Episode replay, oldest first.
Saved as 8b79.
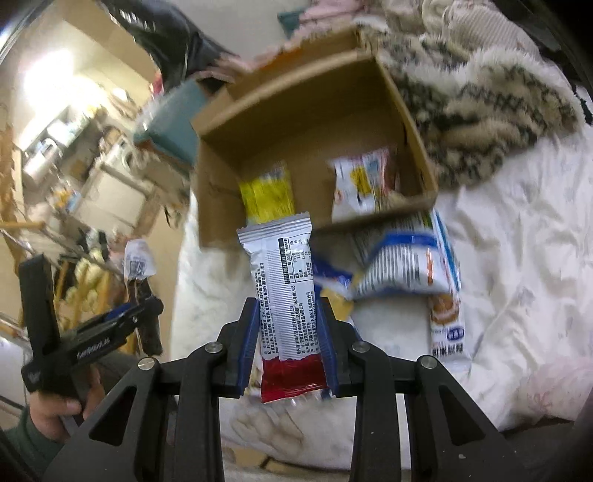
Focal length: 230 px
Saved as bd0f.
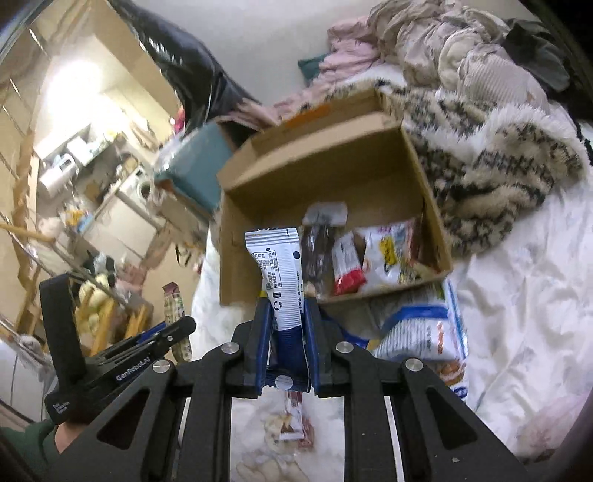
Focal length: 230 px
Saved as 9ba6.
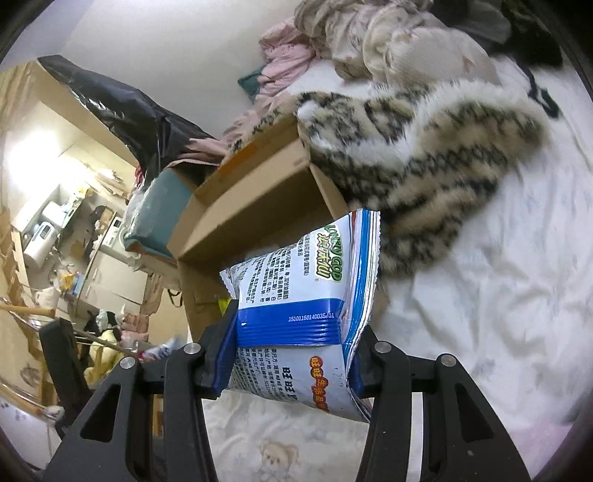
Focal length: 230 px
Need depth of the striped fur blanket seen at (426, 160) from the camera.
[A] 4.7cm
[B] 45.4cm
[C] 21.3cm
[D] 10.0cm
[C] 21.3cm
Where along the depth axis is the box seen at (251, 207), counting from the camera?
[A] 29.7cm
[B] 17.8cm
[A] 29.7cm
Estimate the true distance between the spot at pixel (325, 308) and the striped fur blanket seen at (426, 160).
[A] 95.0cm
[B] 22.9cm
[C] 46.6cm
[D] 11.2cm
[B] 22.9cm
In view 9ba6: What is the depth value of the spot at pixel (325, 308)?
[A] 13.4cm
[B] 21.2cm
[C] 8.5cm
[C] 8.5cm
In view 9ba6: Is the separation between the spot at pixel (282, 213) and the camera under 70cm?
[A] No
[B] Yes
[B] Yes
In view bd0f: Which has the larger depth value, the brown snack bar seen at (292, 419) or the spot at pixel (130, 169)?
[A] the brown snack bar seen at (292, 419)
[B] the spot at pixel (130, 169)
[B] the spot at pixel (130, 169)
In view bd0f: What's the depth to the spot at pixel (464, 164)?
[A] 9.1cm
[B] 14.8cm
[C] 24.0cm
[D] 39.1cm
[C] 24.0cm
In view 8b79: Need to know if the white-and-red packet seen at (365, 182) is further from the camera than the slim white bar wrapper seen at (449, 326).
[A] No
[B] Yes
[B] Yes
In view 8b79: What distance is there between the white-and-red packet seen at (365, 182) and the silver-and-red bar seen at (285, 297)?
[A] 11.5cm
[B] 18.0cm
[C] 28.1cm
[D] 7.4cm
[B] 18.0cm
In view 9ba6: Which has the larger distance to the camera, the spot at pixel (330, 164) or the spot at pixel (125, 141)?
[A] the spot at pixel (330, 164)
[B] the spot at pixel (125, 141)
[B] the spot at pixel (125, 141)
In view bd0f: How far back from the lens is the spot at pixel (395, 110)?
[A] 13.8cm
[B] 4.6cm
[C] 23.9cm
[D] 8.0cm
[C] 23.9cm
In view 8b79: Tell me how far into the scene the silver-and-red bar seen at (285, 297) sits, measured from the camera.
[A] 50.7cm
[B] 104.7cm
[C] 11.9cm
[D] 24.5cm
[C] 11.9cm
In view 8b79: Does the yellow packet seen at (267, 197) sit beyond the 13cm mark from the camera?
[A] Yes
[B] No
[A] Yes
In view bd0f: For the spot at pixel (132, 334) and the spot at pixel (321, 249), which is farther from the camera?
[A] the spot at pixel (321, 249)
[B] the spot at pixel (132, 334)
[B] the spot at pixel (132, 334)
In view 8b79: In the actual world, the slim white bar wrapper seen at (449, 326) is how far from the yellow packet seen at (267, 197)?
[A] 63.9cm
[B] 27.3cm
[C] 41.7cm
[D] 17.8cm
[B] 27.3cm
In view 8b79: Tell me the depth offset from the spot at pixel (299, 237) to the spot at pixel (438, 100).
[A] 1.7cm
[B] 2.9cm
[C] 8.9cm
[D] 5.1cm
[C] 8.9cm
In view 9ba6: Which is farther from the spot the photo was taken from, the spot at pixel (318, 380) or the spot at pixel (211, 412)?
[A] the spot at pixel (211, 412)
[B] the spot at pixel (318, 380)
[A] the spot at pixel (211, 412)
